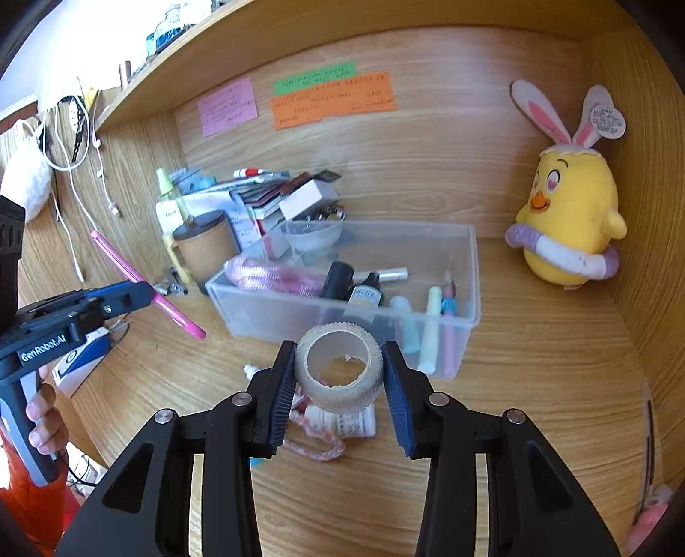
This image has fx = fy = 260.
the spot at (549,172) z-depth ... 0.210 m
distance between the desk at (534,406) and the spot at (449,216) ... 0.316 m
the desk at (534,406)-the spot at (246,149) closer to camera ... The desk at (534,406)
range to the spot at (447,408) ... 0.069 m
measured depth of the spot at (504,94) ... 0.243 m
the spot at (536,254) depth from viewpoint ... 0.223 m
